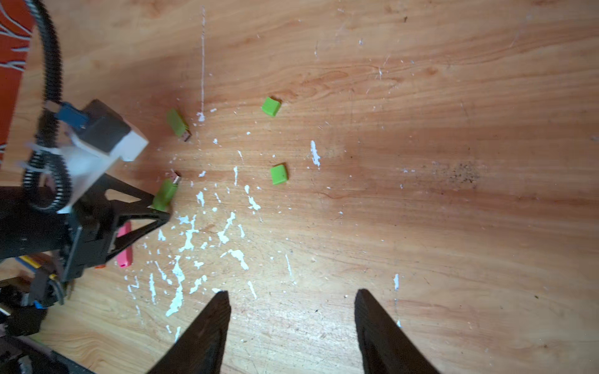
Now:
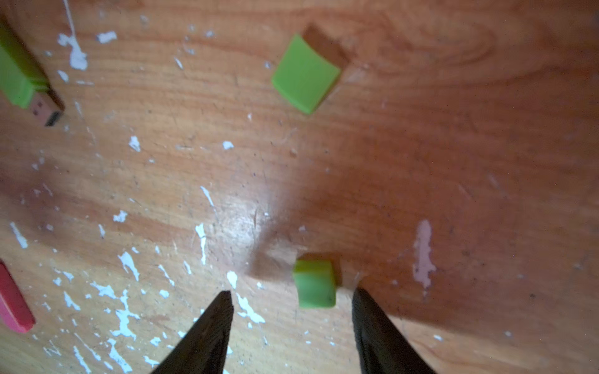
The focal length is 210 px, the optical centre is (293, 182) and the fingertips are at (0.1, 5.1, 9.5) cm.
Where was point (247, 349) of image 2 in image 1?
[252, 229]
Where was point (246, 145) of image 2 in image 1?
[254, 131]
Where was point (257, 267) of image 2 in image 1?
[257, 179]
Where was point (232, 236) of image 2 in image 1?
[247, 168]
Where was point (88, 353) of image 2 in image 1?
[158, 276]
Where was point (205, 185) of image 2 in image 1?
[239, 149]
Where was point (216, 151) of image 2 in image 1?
[244, 136]
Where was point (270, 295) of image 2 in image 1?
[262, 191]
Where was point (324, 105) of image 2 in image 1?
[277, 113]
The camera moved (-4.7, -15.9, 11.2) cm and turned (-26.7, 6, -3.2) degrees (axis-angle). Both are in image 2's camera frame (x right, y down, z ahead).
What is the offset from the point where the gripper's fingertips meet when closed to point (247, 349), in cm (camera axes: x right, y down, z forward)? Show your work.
Match in image 1: (252, 229)
Lens distortion: small
Without the rotation = (252, 229) rotated by (26.7, -6, 3.2) degrees = (228, 126)
Parallax in y = 126 - 349 = -223 px
Pixels from centre = 126 - 182 = -56 px
Depth = (focal length * move down - pixels from centre * move ahead) / parallax = (210 * (-15.9) - (-56) * 11.2) / (-223) = (-3339 - (-627.2)) / (-223) = -2711.8 / (-223) = 12.2 cm
Right of the camera ~ -2.7 cm
Down from the camera ~ 9.1 cm
From the fingertips = (right, down, depth) - fingertips = (-2.7, 9.1, 12.2) - (0.1, 5.1, 9.5) = (-2.8, 4.0, 2.7) cm
Between the fingers? no
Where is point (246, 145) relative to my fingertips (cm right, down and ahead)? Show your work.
Match in image 1: (254, 131)
Lens distortion: small
Without the rotation = (254, 131) rotated by (26.7, -6, 3.2) degrees = (223, -4)
Parallax in y = -4 - 145 = -149 px
Pixels from centre = -4 - 182 = -186 px
Depth = (focal length * move down - pixels from centre * move ahead) / parallax = (210 * (-15.9) - (-186) * 11.2) / (-149) = (-3339 - (-2083.2)) / (-149) = -1255.8 / (-149) = 8.4 cm
Right of the camera = (x - centre x) * depth / focal length = (246 - 293) * 8.4 / 210 = -1.9 cm
Down from the camera = (y - centre y) * depth / focal length = (145 - 182) * 8.4 / 210 = -1.5 cm
From the fingertips = (right, down, depth) - fingertips = (-1.9, -1.5, 8.4) - (0.1, 5.1, 9.5) = (-2.0, -6.6, -1.1) cm
Between the fingers? no
